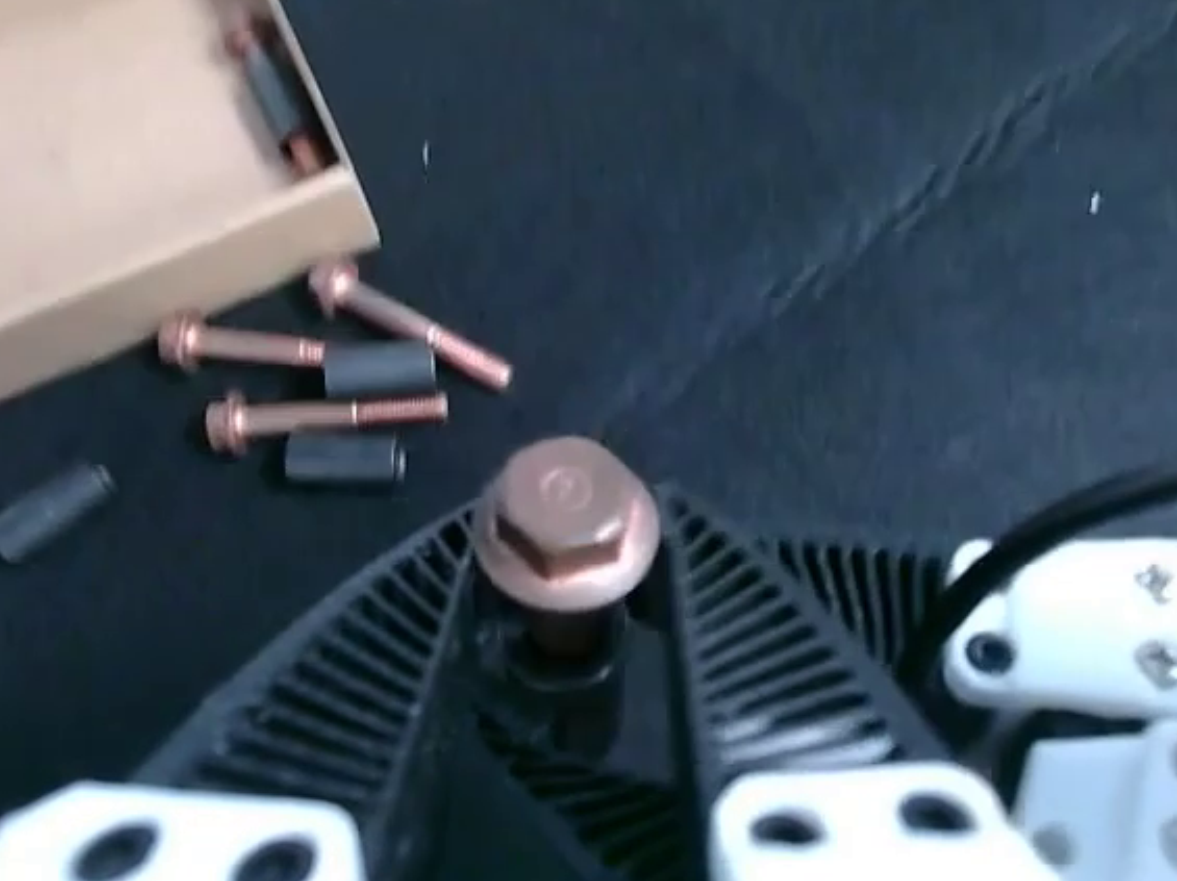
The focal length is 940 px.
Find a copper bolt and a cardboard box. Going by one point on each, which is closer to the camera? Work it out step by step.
Copper bolt: pixel (565, 515), depth ≈ 10.8 cm
Cardboard box: pixel (148, 263), depth ≈ 27.7 cm
Depths: 10.8 < 27.7
Closer to the camera: copper bolt
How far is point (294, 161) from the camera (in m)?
0.320
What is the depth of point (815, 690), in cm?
8.9
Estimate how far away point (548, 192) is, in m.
0.339
